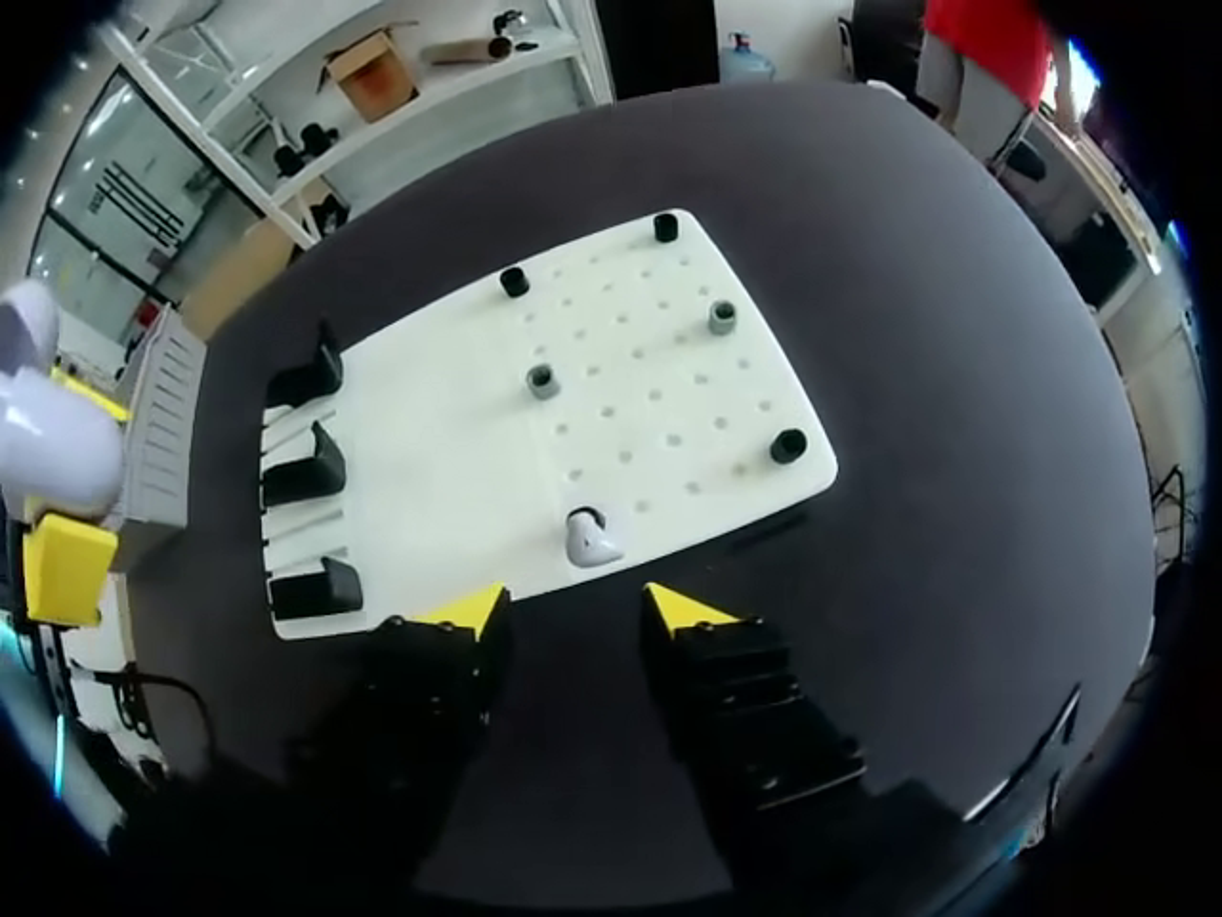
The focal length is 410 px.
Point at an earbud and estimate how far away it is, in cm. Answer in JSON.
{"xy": [589, 541], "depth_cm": 11.6}
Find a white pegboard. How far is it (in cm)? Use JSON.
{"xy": [631, 383], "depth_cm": 16.5}
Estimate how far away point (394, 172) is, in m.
1.34
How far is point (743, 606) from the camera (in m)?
0.14
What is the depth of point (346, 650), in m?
0.16
